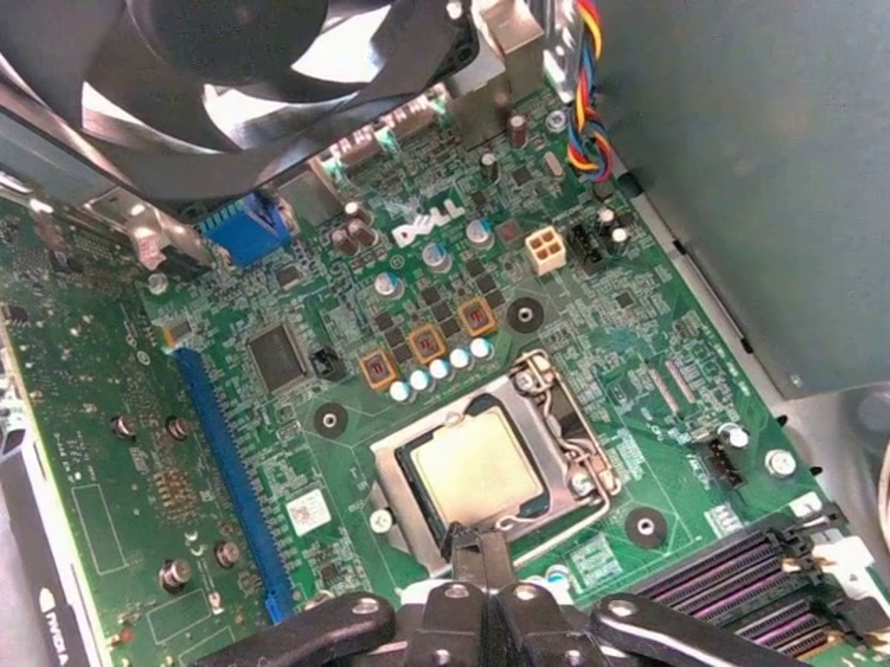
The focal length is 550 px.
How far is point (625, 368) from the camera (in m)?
0.176
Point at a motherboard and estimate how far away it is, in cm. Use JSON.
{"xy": [480, 350], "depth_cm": 17.7}
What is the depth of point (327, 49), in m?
0.137
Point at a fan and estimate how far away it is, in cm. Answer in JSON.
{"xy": [153, 56], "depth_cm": 11.2}
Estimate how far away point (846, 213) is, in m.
0.109
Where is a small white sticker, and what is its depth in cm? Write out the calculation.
Position in the image: (308, 513)
Edge pixels: (293, 520), (326, 503)
Span in the image = √((326 - 293)² + (520 - 503)²) = 37 px
True span ≈ 1.3 cm
Distance from the camera = focal length × true span / span in the image = 550 × 1.3 / 37 = 19.3 cm
